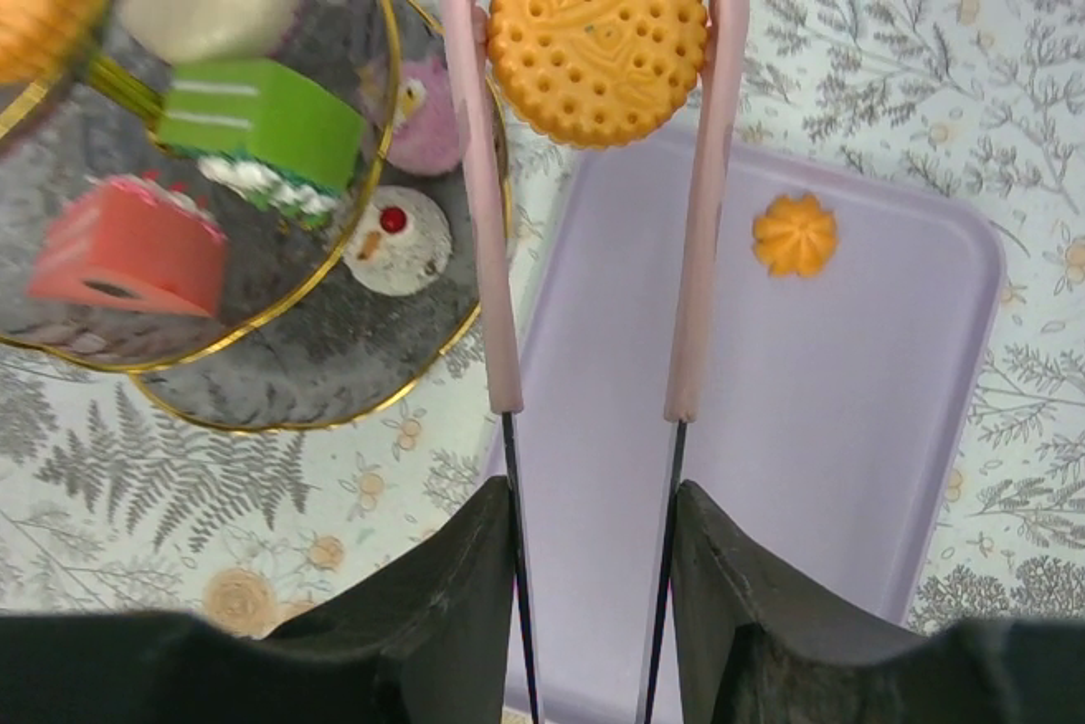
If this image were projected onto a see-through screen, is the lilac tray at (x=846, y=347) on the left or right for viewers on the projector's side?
right

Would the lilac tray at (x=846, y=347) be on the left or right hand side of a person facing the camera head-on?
left

